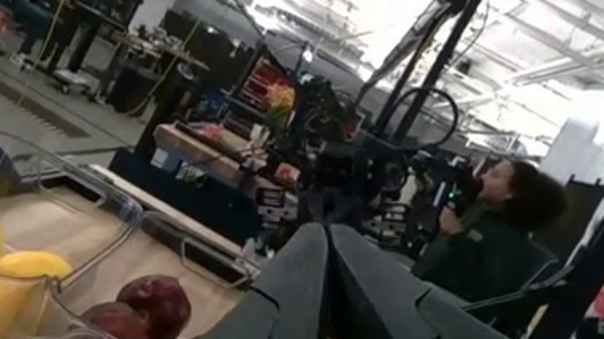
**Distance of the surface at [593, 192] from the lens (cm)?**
Maybe 396.7cm.

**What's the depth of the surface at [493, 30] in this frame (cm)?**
493.4cm from the camera.

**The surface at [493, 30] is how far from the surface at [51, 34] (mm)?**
Around 4490mm.

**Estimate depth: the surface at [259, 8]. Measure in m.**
That's 5.424m.

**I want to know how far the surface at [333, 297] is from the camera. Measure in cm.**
8.9cm from the camera.

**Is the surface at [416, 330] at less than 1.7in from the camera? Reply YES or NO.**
NO

